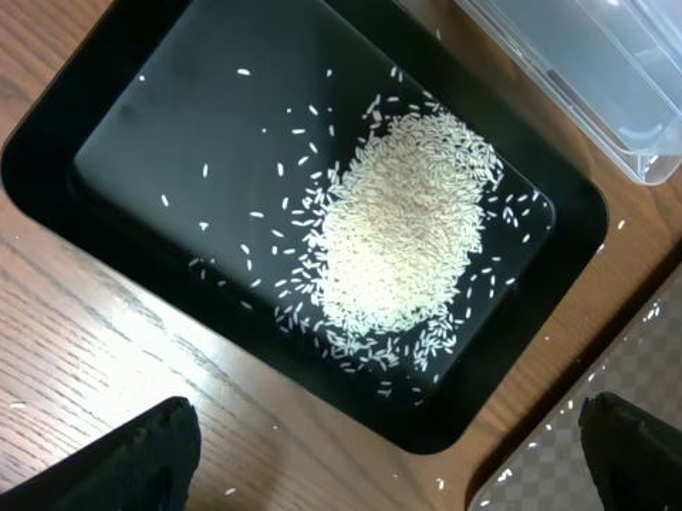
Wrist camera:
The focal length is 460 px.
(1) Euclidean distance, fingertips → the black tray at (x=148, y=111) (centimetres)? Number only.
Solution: 22.5
